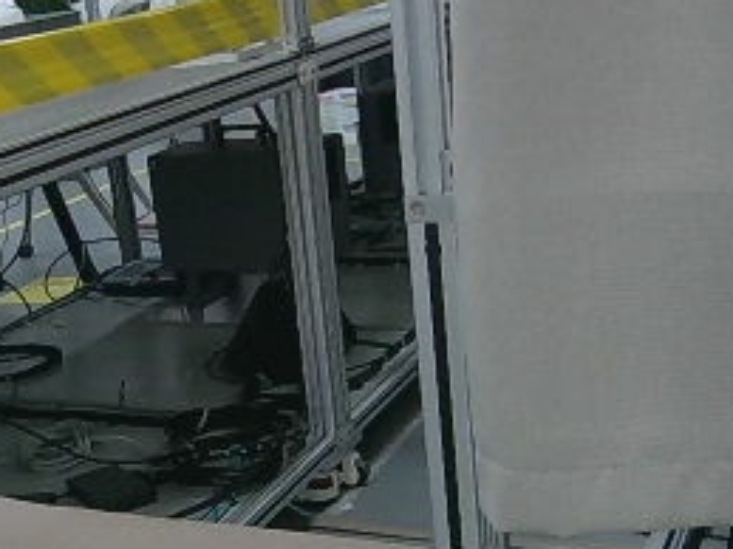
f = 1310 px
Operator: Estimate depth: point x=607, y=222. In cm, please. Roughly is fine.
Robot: 89
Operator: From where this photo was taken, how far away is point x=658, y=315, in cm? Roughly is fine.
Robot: 90
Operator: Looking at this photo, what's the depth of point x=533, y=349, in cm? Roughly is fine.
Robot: 91
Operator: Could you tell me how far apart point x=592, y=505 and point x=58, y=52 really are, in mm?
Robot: 995
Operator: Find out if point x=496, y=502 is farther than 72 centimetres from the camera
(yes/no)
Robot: yes
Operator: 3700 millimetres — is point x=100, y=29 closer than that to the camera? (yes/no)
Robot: yes
